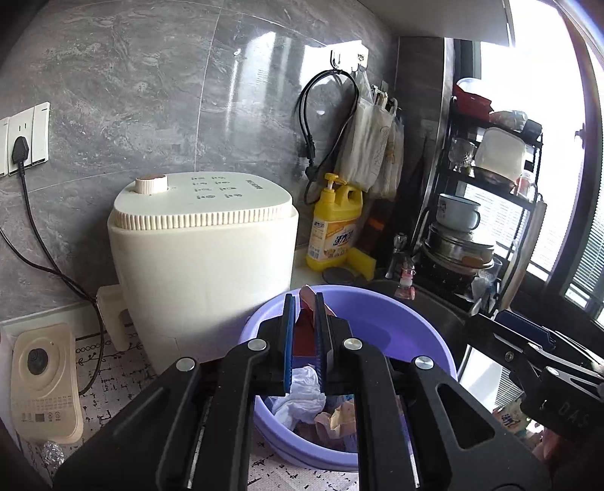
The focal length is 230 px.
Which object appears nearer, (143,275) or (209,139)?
(143,275)

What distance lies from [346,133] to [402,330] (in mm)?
459

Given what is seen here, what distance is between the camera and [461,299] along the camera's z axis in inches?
19.71

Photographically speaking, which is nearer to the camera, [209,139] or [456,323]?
[209,139]

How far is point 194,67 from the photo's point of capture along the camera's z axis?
263 millimetres

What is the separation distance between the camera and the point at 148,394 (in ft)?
0.160

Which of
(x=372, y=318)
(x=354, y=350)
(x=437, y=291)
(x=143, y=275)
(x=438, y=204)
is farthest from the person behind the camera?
(x=438, y=204)

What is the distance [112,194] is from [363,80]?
0.595m

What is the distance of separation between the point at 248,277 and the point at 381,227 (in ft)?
1.844

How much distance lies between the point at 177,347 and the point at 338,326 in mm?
189

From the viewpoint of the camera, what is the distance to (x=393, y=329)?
24.3 cm

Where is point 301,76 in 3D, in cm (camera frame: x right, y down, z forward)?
(0.1, -34.7, 39.5)

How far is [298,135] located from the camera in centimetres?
45.9

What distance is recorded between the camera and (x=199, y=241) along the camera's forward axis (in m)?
0.162

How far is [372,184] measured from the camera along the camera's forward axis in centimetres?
56.2

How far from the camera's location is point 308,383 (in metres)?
0.205

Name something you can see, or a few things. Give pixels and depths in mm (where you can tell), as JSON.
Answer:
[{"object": "red-and-pink wrapper", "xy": [308, 321]}, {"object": "cream cooker", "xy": [200, 242], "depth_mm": 163}]

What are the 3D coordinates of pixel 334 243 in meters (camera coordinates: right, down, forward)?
(0.081, 0.003, 0.562)
